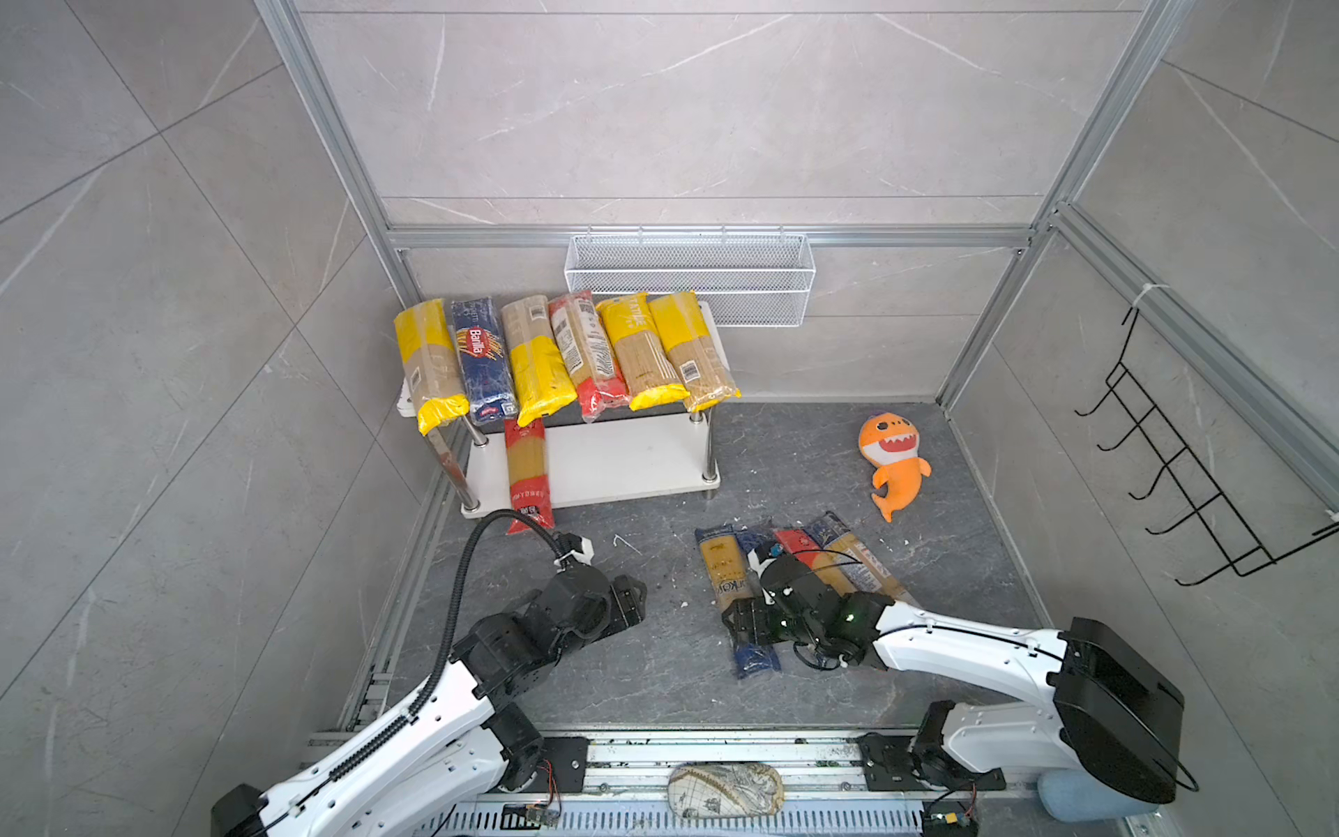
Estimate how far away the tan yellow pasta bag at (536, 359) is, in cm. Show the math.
True size: about 8.4 cm
Edges: (509, 365), (564, 353)
Apparent size = sqrt((564 - 509)^2 + (365 - 353)^2) = 56 px
Focal length: about 510 px
Distance from the camera = focal length * true size / apparent size = 510 * 8.4 / 56 = 76.5 cm
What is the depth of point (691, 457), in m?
1.050
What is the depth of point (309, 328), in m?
0.752
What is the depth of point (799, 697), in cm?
81.2
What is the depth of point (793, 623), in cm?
69.7
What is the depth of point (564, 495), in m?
0.979
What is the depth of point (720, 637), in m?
0.874
